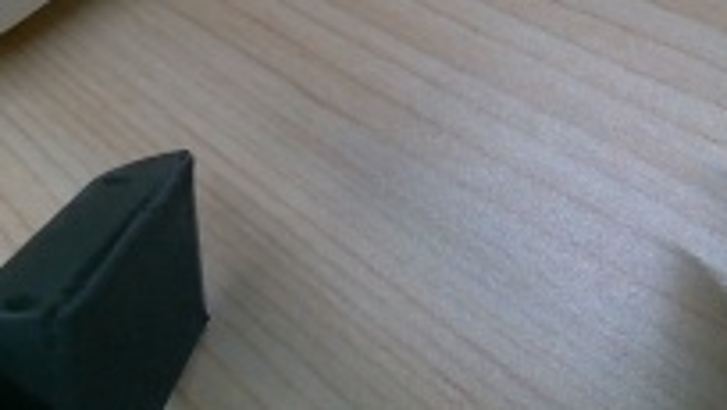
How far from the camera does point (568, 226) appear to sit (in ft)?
0.363

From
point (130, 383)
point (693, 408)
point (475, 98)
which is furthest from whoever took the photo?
point (475, 98)

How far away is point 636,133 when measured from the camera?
117mm

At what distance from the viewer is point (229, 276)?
109 mm

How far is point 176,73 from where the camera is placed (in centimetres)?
12.4

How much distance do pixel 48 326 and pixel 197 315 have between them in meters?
0.045

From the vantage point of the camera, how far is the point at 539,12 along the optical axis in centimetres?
12.7

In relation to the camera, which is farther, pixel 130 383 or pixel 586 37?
pixel 586 37

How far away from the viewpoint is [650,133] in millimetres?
117

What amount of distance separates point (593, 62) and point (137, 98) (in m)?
0.073

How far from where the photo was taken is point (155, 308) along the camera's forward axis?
78 millimetres

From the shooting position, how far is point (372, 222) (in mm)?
112

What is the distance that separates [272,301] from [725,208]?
6.7 centimetres

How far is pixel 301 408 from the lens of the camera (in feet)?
0.332

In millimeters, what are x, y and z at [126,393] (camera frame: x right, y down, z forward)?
(-21, 17, 72)

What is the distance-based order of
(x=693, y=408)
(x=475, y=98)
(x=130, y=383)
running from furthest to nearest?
(x=475, y=98), (x=693, y=408), (x=130, y=383)

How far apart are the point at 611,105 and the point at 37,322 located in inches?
3.53

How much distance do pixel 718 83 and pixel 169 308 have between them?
0.299ft

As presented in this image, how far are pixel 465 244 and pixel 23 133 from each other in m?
0.068

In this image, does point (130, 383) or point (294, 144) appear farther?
point (294, 144)

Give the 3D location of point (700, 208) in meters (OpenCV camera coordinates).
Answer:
(0.050, 0.001, 0.111)

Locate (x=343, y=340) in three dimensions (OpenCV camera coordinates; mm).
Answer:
(-2, 18, 105)

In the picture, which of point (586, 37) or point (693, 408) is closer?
point (693, 408)
